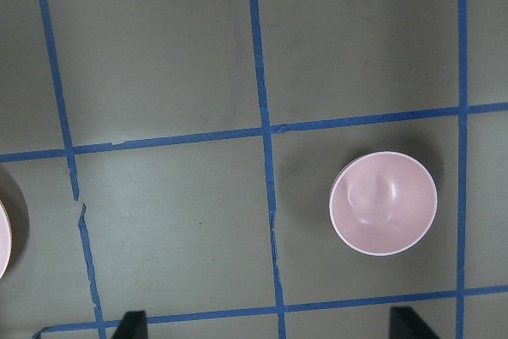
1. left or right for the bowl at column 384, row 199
Right
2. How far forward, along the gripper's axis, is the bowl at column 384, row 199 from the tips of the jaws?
33 centimetres
